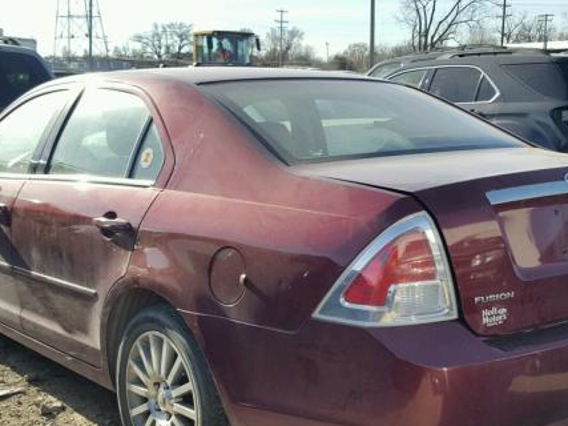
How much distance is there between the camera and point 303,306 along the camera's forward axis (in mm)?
2386

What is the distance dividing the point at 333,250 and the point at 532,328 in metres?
0.68

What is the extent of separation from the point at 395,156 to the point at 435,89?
17.5ft

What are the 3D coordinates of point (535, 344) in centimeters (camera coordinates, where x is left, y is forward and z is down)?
(-76, 236, 40)

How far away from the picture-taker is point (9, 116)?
14.7 feet

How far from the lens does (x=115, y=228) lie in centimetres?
311

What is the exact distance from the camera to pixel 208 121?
3042 millimetres

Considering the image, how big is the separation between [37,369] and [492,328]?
2.97 meters

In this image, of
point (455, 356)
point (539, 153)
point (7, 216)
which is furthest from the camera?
point (7, 216)

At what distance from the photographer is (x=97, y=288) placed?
3.25m

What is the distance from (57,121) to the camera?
3.92 meters

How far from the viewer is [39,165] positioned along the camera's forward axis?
12.8 ft

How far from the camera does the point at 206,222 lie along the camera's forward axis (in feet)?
9.02

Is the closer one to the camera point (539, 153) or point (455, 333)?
point (455, 333)

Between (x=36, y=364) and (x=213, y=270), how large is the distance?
2.31 metres

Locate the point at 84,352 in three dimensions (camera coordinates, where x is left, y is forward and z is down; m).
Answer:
(0.88, 3.46, 0.61)

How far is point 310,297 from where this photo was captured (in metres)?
2.37

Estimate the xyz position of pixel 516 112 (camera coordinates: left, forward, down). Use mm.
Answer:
(-2115, 7153, -911)

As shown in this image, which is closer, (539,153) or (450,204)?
(450,204)

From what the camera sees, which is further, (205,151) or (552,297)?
(205,151)

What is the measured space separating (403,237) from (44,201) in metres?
1.99

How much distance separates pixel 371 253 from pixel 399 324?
0.72 feet

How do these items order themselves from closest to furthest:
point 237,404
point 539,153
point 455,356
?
1. point 455,356
2. point 237,404
3. point 539,153
